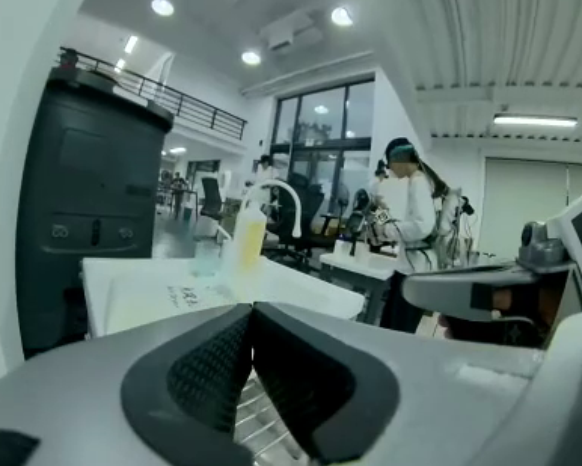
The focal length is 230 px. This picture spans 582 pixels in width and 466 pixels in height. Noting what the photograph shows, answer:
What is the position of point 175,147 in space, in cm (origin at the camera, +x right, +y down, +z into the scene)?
(-319.2, -233.5, 548.0)

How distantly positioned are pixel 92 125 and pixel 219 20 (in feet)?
17.93

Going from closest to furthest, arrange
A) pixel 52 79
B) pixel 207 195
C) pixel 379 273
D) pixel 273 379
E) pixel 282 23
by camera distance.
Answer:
1. pixel 273 379
2. pixel 52 79
3. pixel 379 273
4. pixel 207 195
5. pixel 282 23

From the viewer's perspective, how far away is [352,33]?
12.426 ft

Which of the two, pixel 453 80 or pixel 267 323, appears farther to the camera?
pixel 453 80

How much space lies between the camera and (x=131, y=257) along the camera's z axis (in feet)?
2.39

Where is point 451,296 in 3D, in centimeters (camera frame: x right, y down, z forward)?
(11.9, 5.0, 15.8)

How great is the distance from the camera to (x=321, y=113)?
5.76 meters

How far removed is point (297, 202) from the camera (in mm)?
802

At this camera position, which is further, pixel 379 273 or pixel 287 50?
pixel 287 50

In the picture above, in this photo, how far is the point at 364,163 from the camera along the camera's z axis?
5.20m

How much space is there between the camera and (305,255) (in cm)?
259.1

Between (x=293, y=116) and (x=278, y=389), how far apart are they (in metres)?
7.11

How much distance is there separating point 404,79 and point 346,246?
7.393ft

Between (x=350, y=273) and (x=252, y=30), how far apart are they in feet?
18.54

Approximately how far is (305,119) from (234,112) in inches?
95.02

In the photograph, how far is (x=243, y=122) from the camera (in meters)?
6.90

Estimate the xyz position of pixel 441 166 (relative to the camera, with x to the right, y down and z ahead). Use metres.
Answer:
(3.224, -1.273, 4.378)

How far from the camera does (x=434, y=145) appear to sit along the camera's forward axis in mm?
4380

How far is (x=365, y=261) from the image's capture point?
1.51 meters

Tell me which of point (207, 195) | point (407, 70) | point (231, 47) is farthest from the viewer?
point (231, 47)

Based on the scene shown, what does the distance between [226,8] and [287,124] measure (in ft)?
11.96
